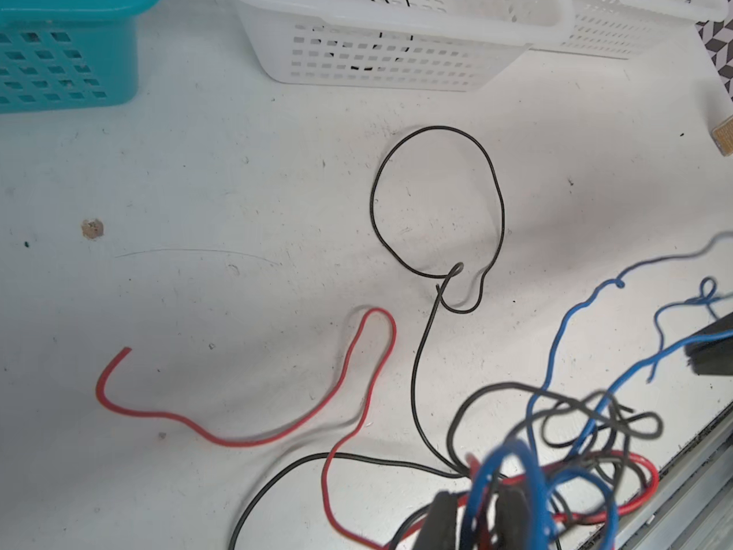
Operator: Compare the depth of the spot at (81, 125) and the spot at (672, 287). Which is farther?
Robot: spot at (672, 287)
Operator: Compare the depth of the spot at (34, 64) and the spot at (419, 131). Which is farther?
Robot: spot at (419, 131)
Operator: Compare the depth of the spot at (336, 158) and the spot at (79, 403). Which is farther?
Robot: spot at (336, 158)
Operator: Guess how far the spot at (602, 203) is from the lens. In cm, please. Leave out the unit.
Robot: 38
